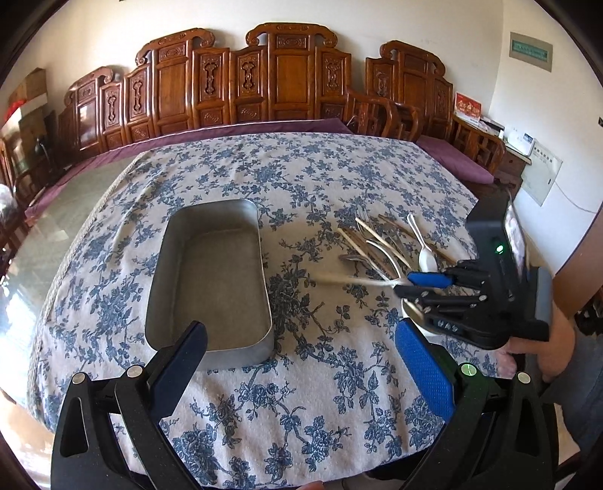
Of pixel (189, 242) and pixel (317, 345), the shallower in depth is pixel (317, 345).
The distance of pixel (239, 95) from pixel (189, 242) is about 1.168 m.
Between pixel (313, 269) and pixel (325, 417), the nearer to the camera turns out to be pixel (325, 417).
The z-distance from the camera to pixel (403, 161) is 0.586 m.
Depth comparison of pixel (408, 261) and pixel (239, 95): the farther is pixel (239, 95).
